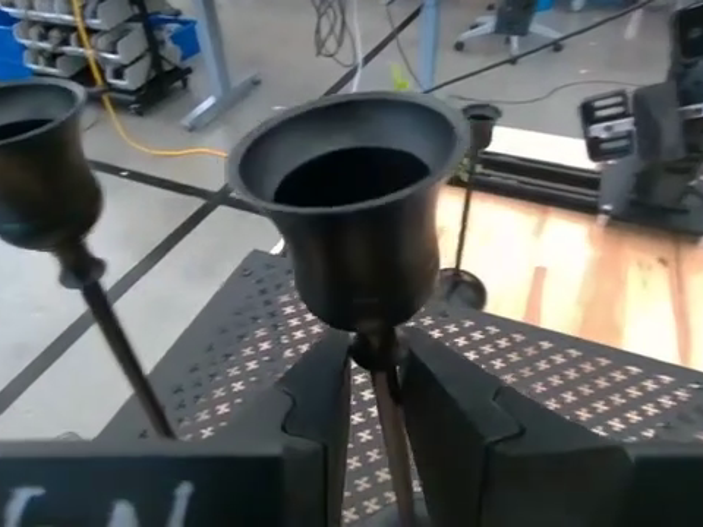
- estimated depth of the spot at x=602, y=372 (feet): 0.9
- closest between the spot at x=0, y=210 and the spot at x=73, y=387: spot at x=0, y=210
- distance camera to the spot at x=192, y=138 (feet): 8.0
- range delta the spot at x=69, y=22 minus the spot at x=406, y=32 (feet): -2.8
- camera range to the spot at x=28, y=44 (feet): 8.5
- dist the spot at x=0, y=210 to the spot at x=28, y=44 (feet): 10.7
